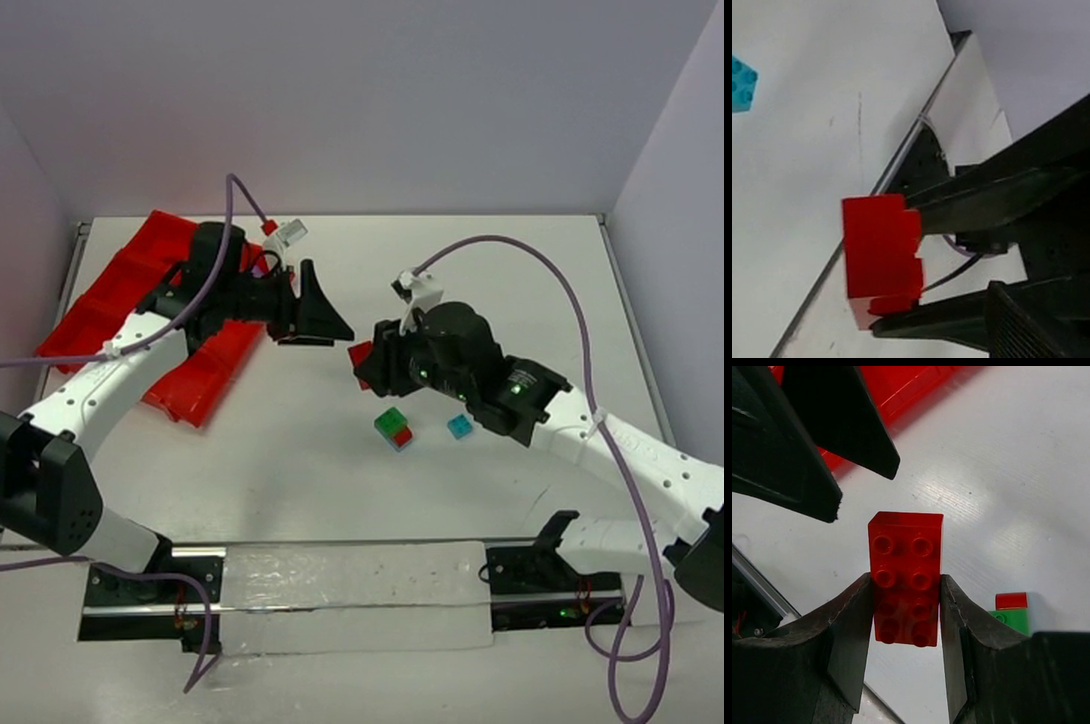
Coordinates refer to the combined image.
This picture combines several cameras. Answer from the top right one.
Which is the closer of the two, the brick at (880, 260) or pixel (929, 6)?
The nearer one is the brick at (880, 260).

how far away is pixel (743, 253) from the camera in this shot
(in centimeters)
Estimated at 42.6 centimeters.

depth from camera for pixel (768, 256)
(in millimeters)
About 449 millimeters from the camera.

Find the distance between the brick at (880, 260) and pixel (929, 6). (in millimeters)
Looks like 579 millimeters.

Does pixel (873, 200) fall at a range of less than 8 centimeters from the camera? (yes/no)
No.

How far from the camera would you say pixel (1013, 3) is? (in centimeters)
Pixel (1013, 3) sits about 72.4 centimeters away.

